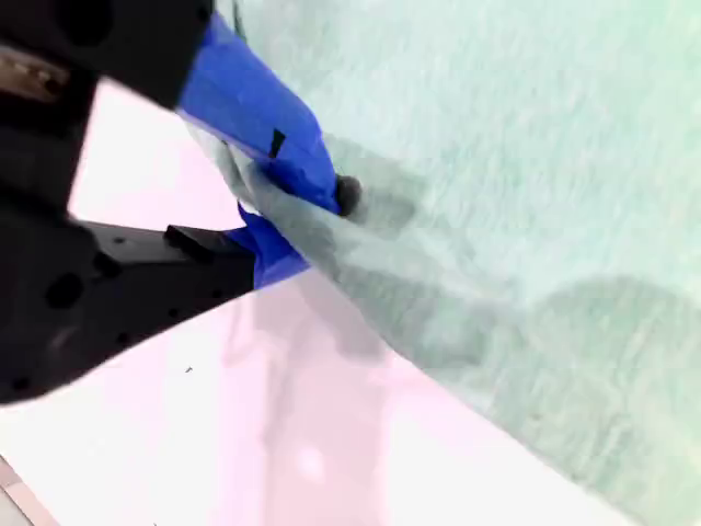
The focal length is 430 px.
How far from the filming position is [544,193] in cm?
11.1

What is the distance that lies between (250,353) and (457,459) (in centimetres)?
8.0

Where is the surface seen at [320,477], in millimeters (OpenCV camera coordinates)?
(-12, 72, 149)

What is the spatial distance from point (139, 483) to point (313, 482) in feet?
0.327

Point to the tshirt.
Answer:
(515,164)

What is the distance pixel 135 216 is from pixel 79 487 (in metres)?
0.148

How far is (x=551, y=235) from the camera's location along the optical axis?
0.109 meters

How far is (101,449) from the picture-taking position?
211 mm

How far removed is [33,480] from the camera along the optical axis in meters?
0.246

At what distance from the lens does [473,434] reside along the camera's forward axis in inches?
4.85

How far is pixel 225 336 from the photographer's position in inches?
6.48

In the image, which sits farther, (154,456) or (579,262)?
(154,456)

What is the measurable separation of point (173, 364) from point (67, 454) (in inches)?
4.24

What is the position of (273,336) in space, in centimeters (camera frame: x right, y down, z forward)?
(-2.9, 2.4, 15.4)

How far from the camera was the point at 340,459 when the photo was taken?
144mm

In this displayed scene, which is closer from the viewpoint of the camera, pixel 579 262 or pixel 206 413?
pixel 579 262

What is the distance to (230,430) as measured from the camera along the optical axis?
16.8 centimetres
